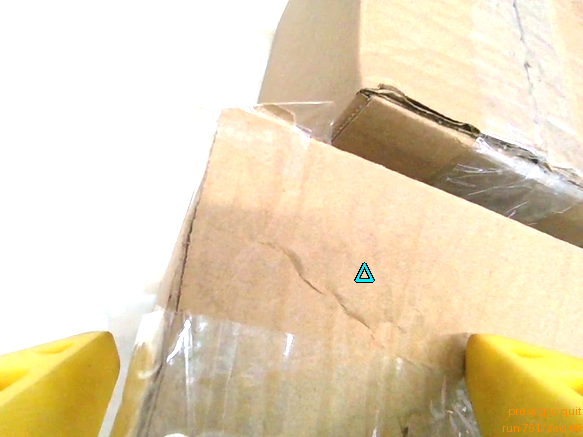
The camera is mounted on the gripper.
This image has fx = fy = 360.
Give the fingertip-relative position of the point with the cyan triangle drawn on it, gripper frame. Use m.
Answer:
right: 0.019 m, up: 0.021 m, forward: 0.006 m
